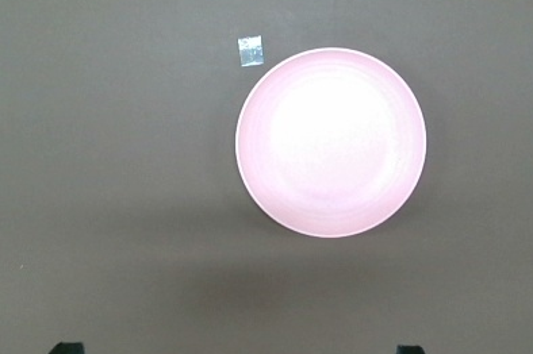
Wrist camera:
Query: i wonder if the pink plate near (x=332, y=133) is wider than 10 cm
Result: yes
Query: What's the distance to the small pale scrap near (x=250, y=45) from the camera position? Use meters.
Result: ~0.558 m
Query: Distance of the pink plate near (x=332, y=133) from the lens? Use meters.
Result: ~0.557 m
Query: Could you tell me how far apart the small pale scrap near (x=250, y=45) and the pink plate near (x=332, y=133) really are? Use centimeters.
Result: ~12.7 cm
